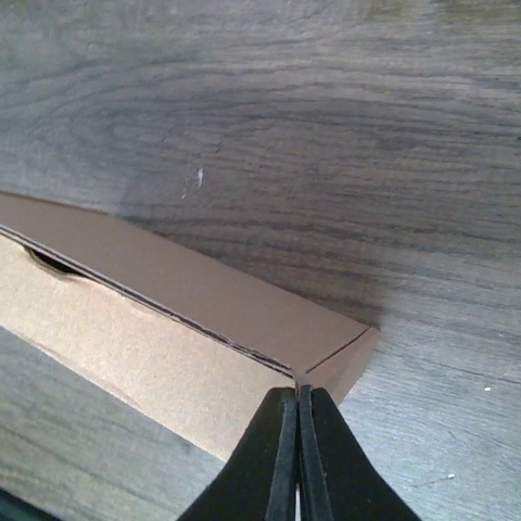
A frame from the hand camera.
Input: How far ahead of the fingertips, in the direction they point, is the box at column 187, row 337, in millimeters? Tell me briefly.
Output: About 29 millimetres, forward only.
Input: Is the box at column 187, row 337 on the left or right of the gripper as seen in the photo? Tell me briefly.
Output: Left, that's it.
